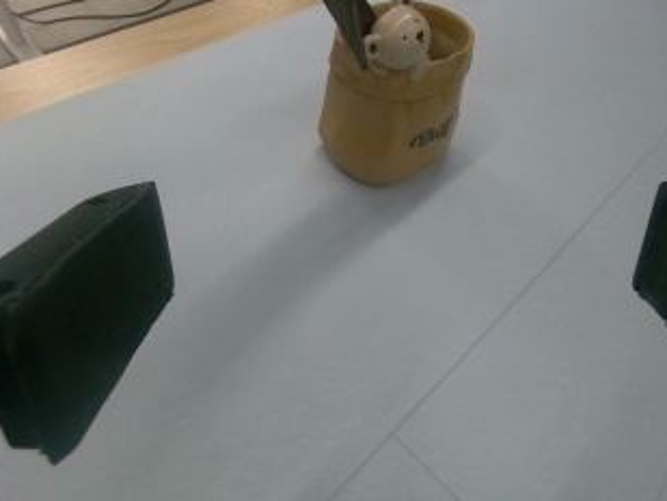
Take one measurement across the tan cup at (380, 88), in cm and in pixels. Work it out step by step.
Actual size ≈ 7.3 cm
Endpoints: (330, 77), (458, 107)
Apparent size = sqrt((458 - 330)^2 + (107 - 77)^2) = 131 px
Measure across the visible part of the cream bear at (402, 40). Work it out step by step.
Actual size ≈ 3.1 cm
Endpoints: (382, 73), (420, 13)
Apparent size = sqrt((420 - 382)^2 + (73 - 13)^2) = 71 px
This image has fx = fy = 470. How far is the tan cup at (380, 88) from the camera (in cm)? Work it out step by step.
Distance = focal length * actual size / apparent size = 470 * 7.3 / 131 = 26.2 cm
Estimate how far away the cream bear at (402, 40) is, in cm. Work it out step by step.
Distance = focal length * actual size / apparent size = 470 * 3.1 / 71 = 20.5 cm
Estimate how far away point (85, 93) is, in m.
0.316
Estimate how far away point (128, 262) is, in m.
0.073
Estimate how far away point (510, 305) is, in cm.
23.8
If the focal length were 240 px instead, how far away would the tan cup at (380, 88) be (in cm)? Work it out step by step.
Distance = focal length * actual size / apparent size = 240 * 7.3 / 131 = 13.4 cm
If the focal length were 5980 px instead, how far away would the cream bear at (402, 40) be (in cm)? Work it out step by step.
Distance = focal length * actual size / apparent size = 5980 * 3.1 / 71 = 261.1 cm
